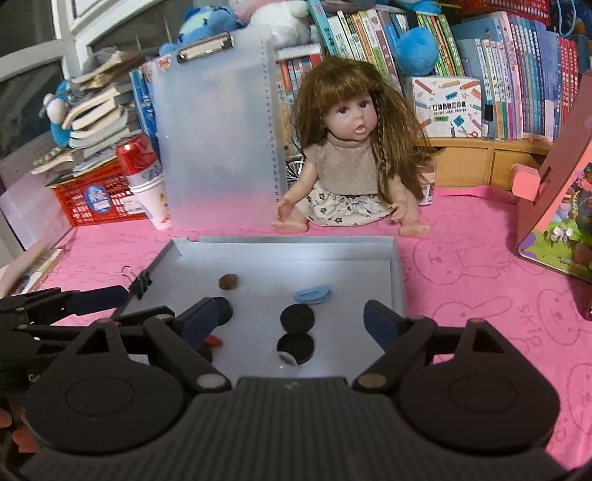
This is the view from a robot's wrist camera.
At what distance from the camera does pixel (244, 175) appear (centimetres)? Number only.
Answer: 40.4
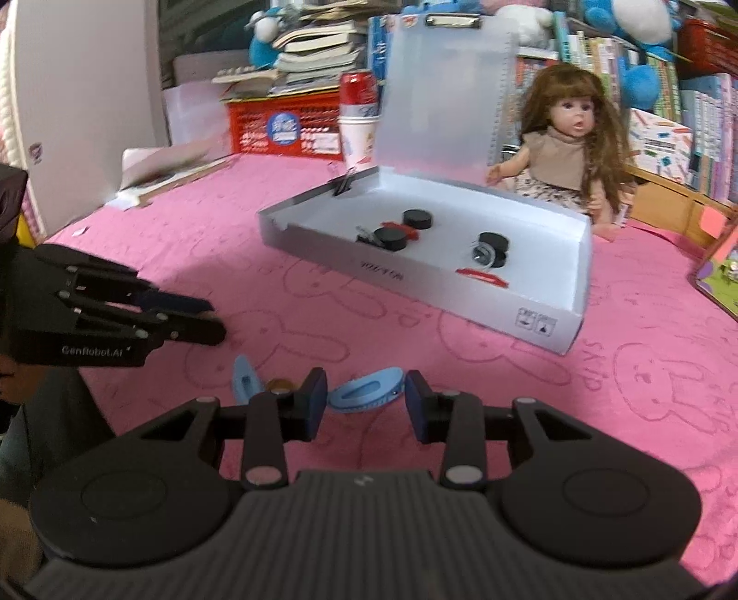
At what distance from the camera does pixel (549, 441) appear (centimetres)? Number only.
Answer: 6.2
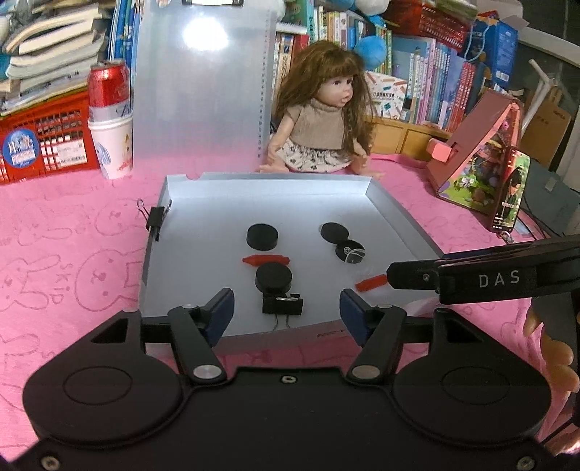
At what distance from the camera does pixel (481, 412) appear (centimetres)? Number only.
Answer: 3.6
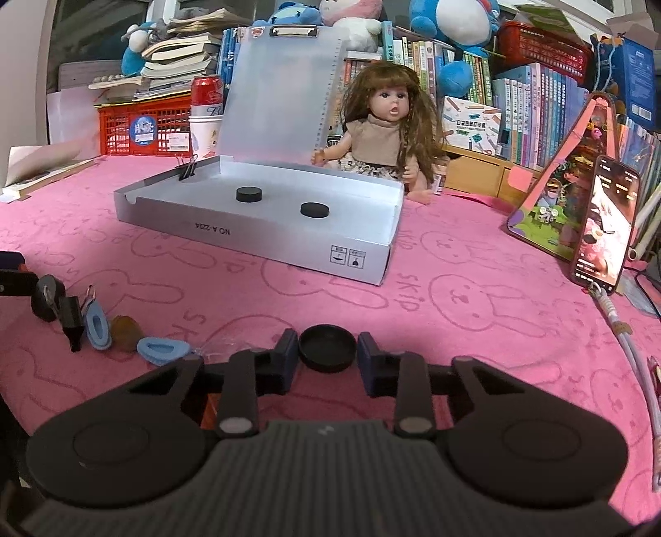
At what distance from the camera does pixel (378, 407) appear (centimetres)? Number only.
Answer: 14.4
